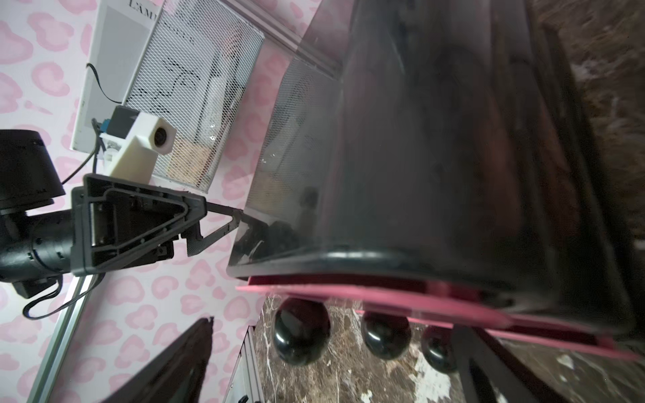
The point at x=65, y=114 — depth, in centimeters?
46.3
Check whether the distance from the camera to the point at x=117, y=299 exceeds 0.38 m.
Yep.
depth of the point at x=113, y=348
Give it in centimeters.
54.1
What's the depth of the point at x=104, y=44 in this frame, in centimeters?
36.8
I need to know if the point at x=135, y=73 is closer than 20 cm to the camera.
Nope.
